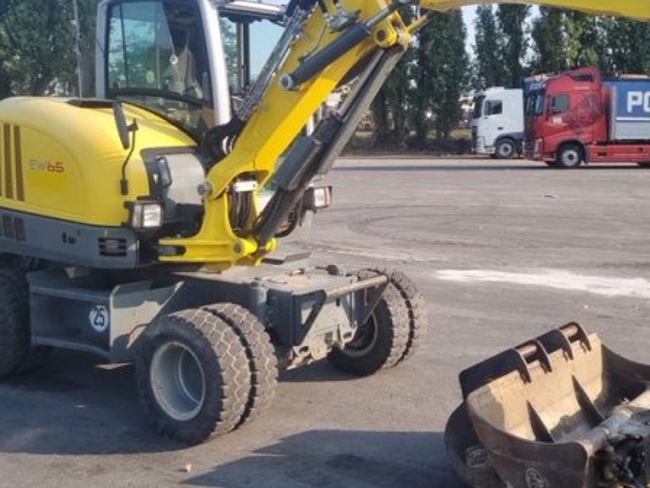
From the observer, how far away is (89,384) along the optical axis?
284 inches

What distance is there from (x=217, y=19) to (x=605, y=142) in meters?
29.3

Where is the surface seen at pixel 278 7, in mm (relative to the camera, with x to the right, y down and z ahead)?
(-356, -1822, 6901)

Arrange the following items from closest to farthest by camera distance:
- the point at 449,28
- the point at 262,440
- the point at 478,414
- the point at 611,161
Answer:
the point at 478,414
the point at 262,440
the point at 611,161
the point at 449,28

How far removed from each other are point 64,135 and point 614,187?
20020mm

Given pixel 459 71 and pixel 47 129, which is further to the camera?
pixel 459 71

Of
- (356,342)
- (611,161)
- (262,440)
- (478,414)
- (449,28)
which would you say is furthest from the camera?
(449,28)

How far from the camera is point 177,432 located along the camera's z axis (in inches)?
225

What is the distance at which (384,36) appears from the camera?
5375 mm

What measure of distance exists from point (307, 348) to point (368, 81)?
186 centimetres

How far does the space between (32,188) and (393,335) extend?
2918 mm

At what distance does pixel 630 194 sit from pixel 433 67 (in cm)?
2322

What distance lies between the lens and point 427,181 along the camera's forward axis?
86.0 ft

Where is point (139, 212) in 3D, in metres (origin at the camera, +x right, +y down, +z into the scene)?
(-1.24, -0.22, 6.15)

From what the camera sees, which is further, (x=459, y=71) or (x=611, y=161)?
(x=459, y=71)

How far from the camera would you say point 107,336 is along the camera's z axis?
20.6ft

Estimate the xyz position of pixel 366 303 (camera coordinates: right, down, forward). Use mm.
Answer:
(316, 440, 6698)

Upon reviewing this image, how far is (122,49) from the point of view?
6.90m

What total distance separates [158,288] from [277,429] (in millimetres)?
1346

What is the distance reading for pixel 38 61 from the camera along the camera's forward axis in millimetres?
45691

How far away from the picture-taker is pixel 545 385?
4.99 meters

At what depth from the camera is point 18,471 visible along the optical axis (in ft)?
17.9
